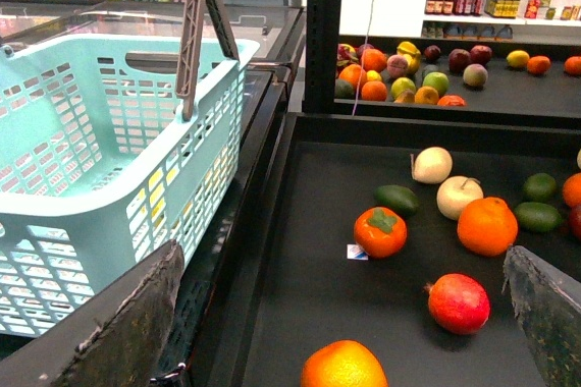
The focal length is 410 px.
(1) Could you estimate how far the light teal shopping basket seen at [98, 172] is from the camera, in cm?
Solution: That's 58.8 centimetres.
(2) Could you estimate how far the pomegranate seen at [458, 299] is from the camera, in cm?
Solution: That's 53.6 centimetres.
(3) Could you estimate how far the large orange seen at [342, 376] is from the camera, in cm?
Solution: That's 43.2 centimetres.
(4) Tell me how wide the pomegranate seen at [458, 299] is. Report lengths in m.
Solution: Something like 0.076 metres.
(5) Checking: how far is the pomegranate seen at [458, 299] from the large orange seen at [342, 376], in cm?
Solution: The distance is about 19.8 centimetres.
